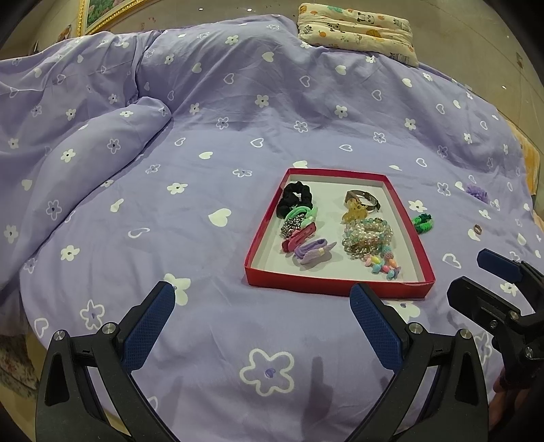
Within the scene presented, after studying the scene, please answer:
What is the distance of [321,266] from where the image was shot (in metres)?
0.243

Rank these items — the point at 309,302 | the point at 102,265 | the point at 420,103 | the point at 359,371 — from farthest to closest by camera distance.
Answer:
the point at 420,103 > the point at 102,265 > the point at 309,302 > the point at 359,371

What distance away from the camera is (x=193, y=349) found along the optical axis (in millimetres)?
157

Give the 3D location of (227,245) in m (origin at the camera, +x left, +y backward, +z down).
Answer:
(0.047, -0.282, 0.030)

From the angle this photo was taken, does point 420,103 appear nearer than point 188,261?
No

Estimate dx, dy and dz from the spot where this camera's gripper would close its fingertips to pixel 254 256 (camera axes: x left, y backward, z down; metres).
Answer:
(0.010, -0.114, 0.004)

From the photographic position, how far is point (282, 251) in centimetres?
26.9

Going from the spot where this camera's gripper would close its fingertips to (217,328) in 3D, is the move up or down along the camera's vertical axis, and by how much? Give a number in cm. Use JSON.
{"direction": "down", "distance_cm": 6.2}

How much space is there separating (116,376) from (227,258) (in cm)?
22.1

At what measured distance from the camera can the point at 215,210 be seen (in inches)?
13.66

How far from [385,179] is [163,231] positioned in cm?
42.8

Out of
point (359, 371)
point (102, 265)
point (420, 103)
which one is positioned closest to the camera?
point (359, 371)

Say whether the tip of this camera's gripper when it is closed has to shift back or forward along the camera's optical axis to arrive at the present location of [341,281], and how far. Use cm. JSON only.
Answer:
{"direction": "forward", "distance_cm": 5.7}

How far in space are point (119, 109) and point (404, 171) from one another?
870mm

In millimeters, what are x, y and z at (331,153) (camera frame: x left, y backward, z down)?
(-177, -499, -180)

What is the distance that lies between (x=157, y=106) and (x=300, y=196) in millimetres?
622

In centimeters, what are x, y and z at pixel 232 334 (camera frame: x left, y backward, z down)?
(2.7, -16.6, 9.7)

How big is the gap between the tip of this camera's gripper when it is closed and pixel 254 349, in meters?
0.071

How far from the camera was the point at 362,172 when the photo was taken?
0.396m

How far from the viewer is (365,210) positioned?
11.95 inches

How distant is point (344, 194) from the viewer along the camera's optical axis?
382 millimetres

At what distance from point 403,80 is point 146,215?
829 millimetres

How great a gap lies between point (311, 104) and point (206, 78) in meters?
0.352

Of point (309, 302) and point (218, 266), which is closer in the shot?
point (309, 302)

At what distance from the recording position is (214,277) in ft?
0.760

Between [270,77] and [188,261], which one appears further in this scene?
[270,77]

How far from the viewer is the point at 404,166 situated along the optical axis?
0.450 m
